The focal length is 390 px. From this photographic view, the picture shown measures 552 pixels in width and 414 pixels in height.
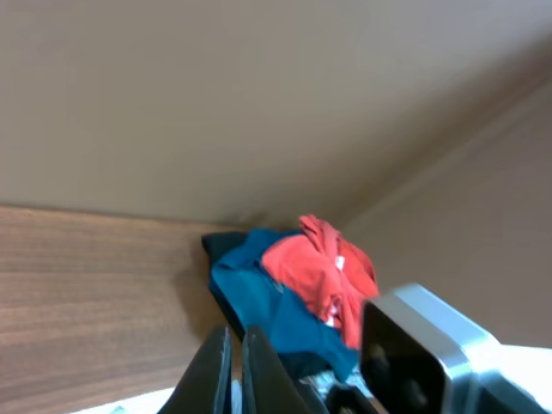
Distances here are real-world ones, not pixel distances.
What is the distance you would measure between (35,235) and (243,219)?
35.8 centimetres

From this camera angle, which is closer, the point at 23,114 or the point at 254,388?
the point at 254,388

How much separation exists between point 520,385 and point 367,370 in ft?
0.17

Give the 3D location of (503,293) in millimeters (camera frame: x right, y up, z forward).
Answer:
(407, -156, 734)

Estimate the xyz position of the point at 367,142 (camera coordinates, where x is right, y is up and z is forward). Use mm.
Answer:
(156, 111, 690)

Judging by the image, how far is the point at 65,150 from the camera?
41.2 cm

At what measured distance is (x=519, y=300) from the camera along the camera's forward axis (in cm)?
71.7

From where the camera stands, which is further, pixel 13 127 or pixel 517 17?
pixel 517 17

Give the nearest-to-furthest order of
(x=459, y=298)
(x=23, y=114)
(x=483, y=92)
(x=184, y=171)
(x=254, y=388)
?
(x=254, y=388) < (x=23, y=114) < (x=184, y=171) < (x=483, y=92) < (x=459, y=298)

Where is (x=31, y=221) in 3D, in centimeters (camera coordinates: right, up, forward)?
(-29.8, -1.8, 44.7)

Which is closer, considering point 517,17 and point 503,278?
point 517,17

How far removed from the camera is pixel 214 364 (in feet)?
0.23

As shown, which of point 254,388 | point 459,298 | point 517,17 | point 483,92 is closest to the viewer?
point 254,388

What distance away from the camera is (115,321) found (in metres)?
0.43

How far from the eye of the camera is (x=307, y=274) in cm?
53.9

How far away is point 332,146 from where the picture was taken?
653 millimetres

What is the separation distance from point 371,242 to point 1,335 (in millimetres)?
739

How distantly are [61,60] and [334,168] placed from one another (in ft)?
1.59

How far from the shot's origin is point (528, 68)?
726 mm

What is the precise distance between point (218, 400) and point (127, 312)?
43.2 cm

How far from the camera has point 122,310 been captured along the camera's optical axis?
0.45m

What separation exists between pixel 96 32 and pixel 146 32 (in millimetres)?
45

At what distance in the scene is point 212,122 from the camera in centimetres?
48.5
